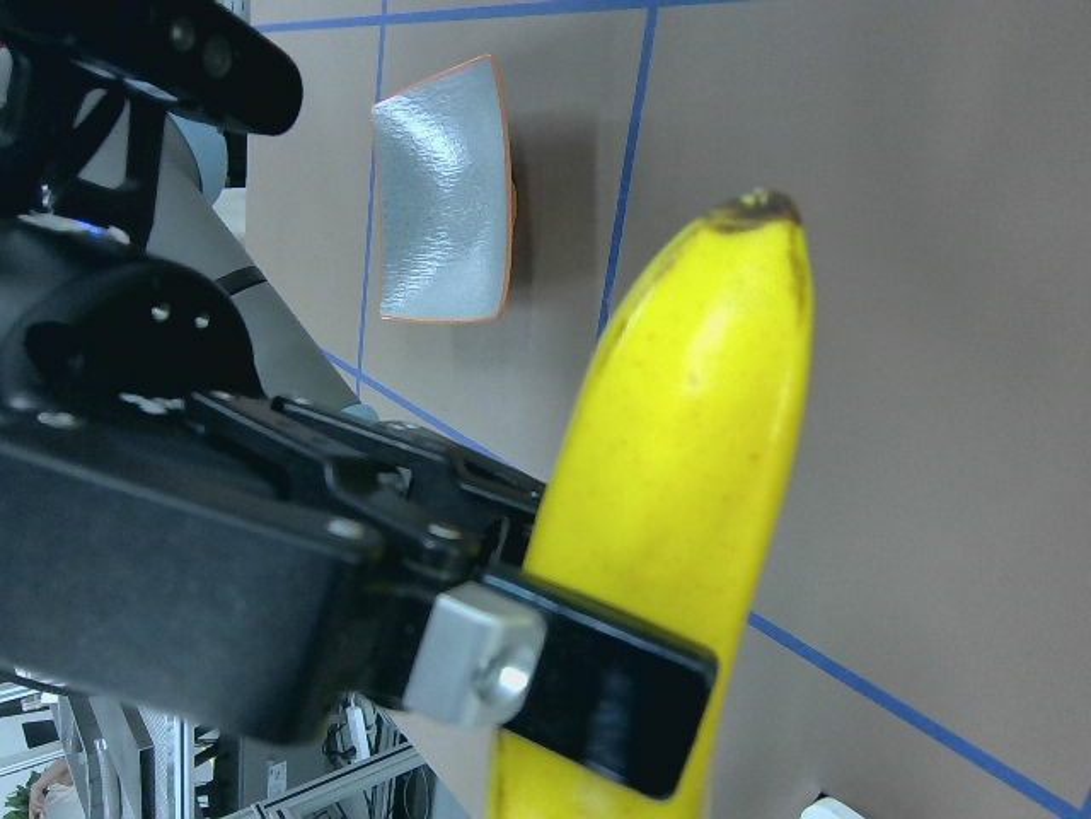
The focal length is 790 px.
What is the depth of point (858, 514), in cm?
47.7
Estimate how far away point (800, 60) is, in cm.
47.8
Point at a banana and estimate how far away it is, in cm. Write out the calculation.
Pixel: (660, 504)
Edges: (549, 484), (769, 539)
Size in the image = sqrt((769 - 549)**2 + (539 - 484)**2) = 227 px
Physical size ~ 3.7 cm
Depth = focal length * physical size / size in the image = 790 * 3.7 / 227 = 12.9 cm
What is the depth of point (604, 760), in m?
0.115
